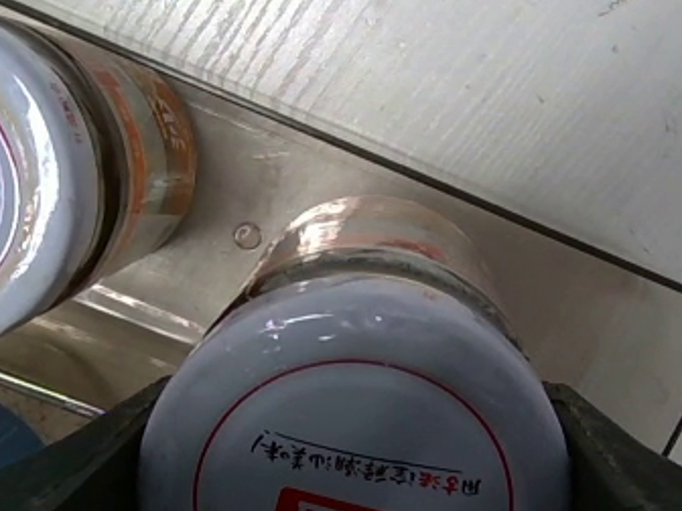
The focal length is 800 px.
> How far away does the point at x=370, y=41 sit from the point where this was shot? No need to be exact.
0.22 metres.
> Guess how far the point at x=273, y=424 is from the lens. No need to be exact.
0.11 metres.
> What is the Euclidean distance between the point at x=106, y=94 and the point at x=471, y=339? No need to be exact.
0.10 metres.
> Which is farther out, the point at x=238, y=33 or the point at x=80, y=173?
The point at x=238, y=33.
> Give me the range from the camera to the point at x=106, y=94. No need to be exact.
0.17 metres.
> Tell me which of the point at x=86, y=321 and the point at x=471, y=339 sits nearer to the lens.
The point at x=471, y=339.
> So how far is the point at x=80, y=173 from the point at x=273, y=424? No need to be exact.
0.06 metres.
